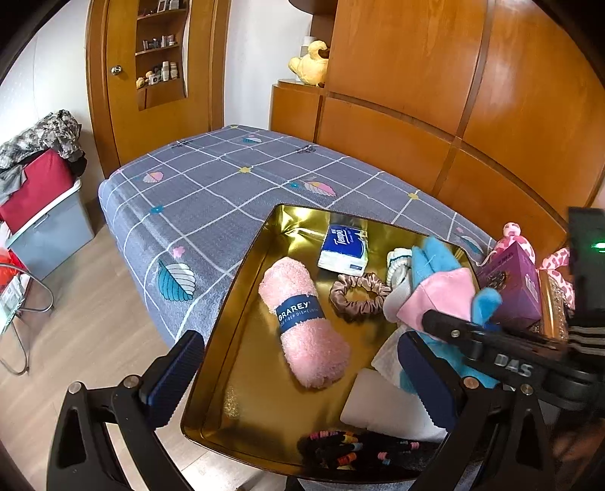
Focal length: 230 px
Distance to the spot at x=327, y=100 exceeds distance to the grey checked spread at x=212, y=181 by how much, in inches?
Approximately 5.0 inches.
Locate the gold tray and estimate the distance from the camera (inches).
x=242, y=302, 9.3 inches
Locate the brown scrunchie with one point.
x=359, y=295
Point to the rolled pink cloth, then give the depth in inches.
x=303, y=321, 7.8 inches
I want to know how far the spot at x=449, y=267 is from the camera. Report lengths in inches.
About 7.0 inches from the camera.
